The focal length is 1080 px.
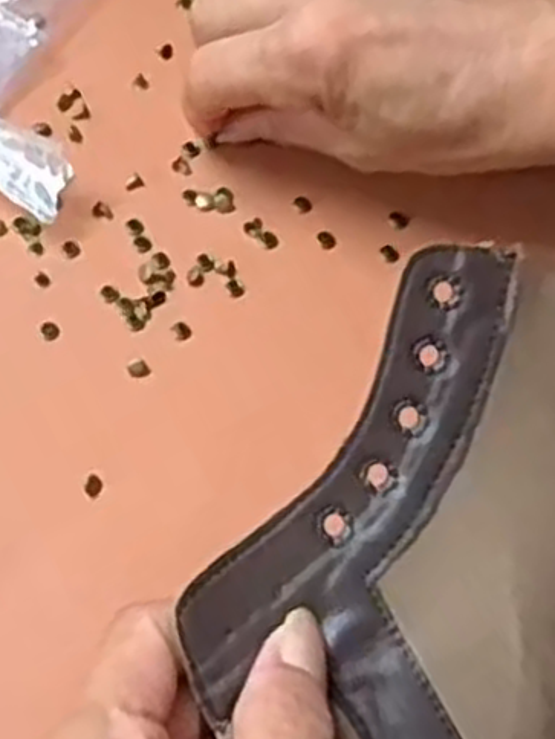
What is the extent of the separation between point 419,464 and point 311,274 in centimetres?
8.6

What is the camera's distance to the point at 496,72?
0.926 feet

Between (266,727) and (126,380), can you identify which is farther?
(126,380)

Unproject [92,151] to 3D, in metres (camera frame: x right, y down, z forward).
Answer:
(-0.061, -0.072, 0.346)

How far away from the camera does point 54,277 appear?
32.4 cm

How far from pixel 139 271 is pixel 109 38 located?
9.6 centimetres

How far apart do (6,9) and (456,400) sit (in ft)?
0.702

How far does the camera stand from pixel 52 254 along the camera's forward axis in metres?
0.327

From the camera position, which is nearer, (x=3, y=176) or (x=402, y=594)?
(x=402, y=594)

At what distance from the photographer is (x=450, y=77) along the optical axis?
0.282 m

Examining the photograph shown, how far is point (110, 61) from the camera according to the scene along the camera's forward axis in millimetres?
362

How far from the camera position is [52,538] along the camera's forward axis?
0.293m

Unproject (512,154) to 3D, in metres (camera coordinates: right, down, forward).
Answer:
(0.062, -0.057, 0.293)

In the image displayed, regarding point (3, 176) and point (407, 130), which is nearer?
point (407, 130)

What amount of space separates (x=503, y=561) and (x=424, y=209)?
0.402 ft

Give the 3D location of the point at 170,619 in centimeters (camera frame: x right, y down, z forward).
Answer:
(-2.4, 5.4, 24.0)

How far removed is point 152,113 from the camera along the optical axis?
35.5cm

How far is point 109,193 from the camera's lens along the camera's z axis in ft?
1.111

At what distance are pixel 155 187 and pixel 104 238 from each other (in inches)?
0.99

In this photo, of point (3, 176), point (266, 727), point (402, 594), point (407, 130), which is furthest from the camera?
point (3, 176)

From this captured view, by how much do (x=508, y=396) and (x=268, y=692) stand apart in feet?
0.306

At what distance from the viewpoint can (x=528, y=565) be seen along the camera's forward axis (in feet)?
0.872

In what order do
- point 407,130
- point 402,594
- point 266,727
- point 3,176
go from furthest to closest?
point 3,176 → point 407,130 → point 402,594 → point 266,727
